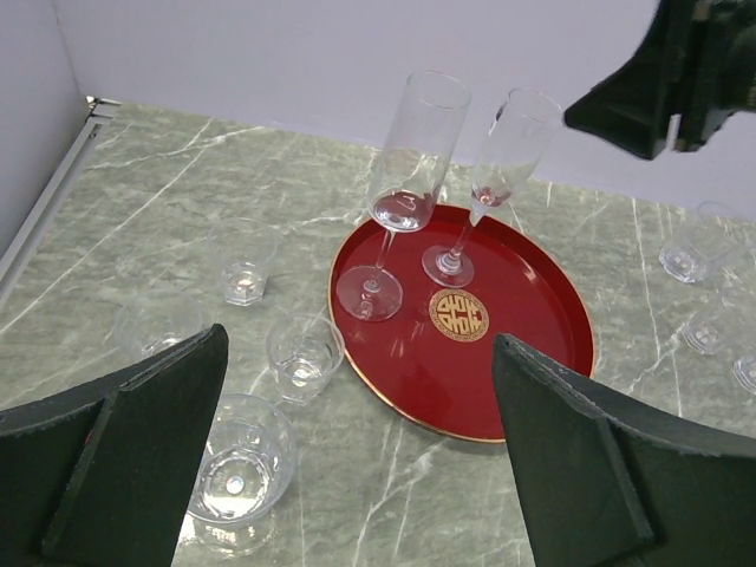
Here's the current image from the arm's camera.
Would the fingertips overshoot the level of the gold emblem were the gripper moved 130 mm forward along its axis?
No
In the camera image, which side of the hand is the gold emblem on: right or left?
Right
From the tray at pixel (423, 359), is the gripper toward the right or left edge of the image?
Left
